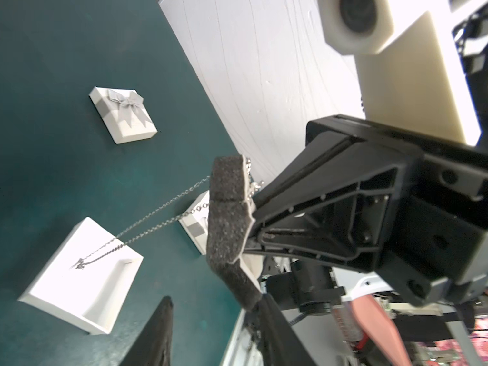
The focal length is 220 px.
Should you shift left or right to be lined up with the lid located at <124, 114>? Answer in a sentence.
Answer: In the photo, the lid located at <124, 114> is found to the left of the gripper.
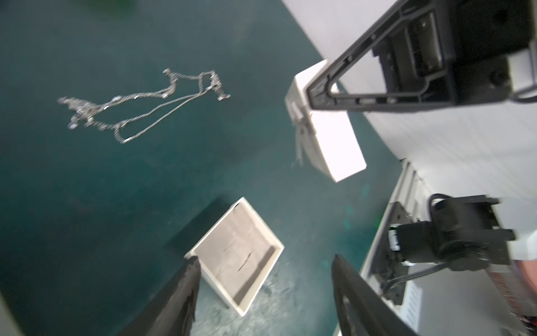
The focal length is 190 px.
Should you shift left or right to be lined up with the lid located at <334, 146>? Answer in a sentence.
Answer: In the photo, the lid located at <334, 146> is found to the right of the gripper.
